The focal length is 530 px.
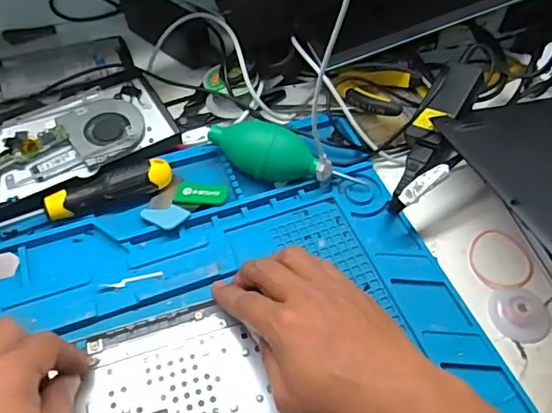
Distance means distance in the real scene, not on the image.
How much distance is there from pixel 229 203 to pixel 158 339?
12.9cm

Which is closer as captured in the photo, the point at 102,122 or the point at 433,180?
the point at 433,180

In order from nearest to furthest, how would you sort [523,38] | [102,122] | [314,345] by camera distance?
[314,345] < [102,122] < [523,38]

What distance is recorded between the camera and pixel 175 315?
403mm

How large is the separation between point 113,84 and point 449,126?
329mm

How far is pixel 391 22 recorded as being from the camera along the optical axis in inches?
20.32

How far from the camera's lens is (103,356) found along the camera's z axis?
0.392m

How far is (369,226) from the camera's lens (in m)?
0.464

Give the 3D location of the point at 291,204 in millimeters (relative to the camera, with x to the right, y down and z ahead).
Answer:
(14, -3, 476)

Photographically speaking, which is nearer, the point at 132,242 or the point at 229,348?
the point at 229,348

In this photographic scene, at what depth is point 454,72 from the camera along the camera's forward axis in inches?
19.86

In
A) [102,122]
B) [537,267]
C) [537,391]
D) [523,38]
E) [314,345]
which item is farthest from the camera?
[523,38]

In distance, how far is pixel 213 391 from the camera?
378 mm

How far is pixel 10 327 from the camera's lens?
0.331 m

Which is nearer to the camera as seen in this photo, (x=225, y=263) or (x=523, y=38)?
(x=225, y=263)

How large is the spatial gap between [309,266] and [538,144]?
241 millimetres

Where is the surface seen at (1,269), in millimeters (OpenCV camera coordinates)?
(-218, 49, 427)

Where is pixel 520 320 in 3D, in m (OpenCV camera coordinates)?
(0.188, 0.087, 0.417)

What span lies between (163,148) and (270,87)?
0.144 metres

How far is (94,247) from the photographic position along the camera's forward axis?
0.444 meters

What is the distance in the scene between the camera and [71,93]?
0.518 meters

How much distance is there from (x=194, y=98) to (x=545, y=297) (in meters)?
0.370

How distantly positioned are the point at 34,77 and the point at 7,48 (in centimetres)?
6.1
